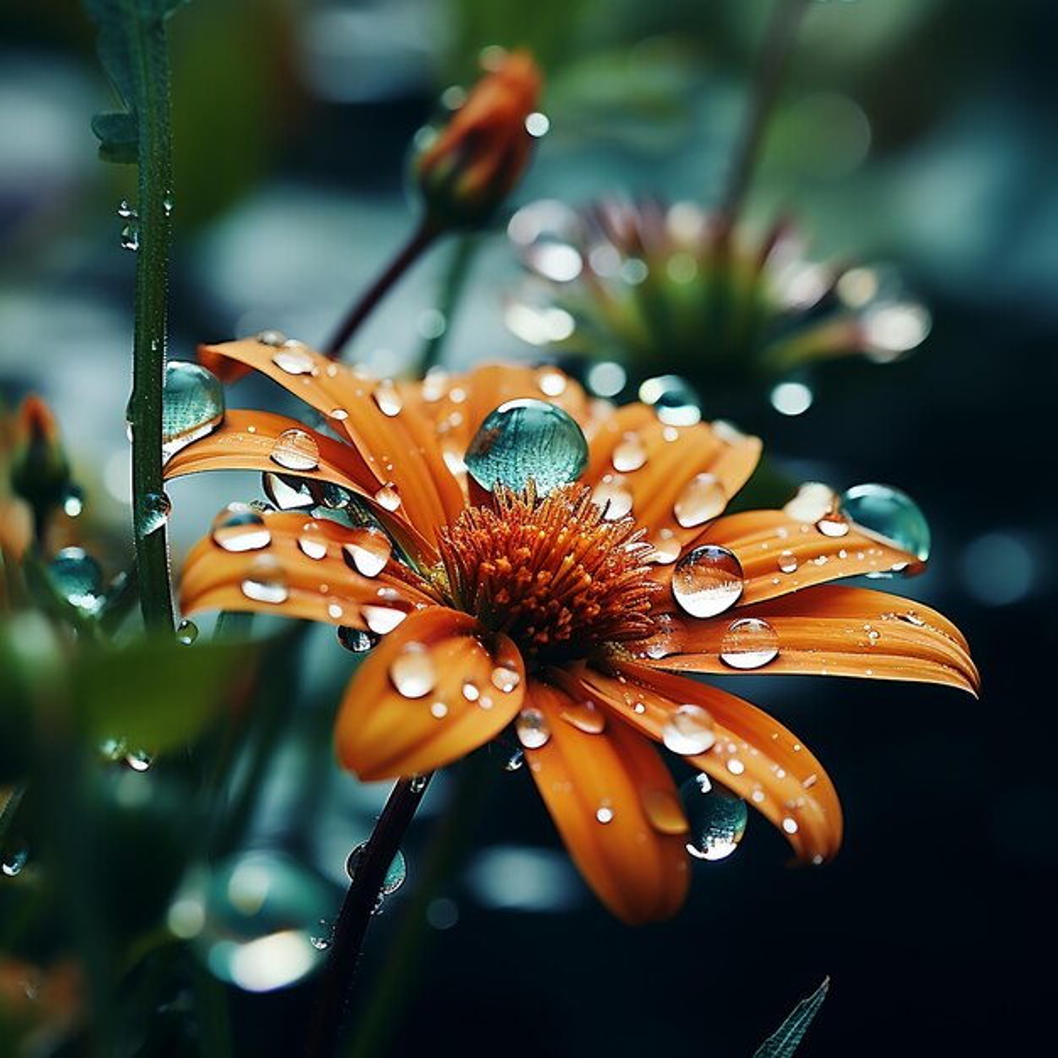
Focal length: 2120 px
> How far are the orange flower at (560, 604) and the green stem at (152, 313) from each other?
Roughly 4.3 cm.
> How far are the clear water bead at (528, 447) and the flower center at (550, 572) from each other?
Roughly 1.0 cm.
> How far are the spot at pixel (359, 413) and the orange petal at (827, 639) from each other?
Roughly 4.1 cm.
